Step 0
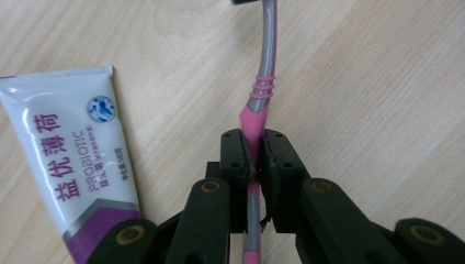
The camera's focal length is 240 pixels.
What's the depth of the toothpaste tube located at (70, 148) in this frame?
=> about 10.4 cm
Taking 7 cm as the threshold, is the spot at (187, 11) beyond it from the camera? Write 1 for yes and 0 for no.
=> 1
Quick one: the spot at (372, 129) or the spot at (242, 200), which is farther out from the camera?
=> the spot at (372, 129)
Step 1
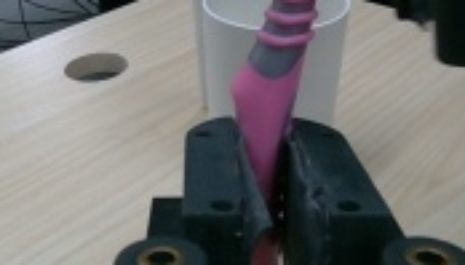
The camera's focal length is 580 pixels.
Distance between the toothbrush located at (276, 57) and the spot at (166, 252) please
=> about 3.3 cm
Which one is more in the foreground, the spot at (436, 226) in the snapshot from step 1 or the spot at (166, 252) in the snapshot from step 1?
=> the spot at (166, 252) in the snapshot from step 1
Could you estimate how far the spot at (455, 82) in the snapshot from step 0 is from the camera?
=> about 12.0 cm
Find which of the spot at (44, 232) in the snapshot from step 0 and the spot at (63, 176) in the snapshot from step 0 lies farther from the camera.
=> the spot at (44, 232) in the snapshot from step 0
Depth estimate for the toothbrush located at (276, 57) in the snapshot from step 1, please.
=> about 8.4 cm
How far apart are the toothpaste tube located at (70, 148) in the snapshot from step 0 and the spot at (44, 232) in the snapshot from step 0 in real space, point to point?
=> about 6.7 cm
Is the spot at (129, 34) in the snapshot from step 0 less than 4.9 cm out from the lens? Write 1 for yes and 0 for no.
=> 0
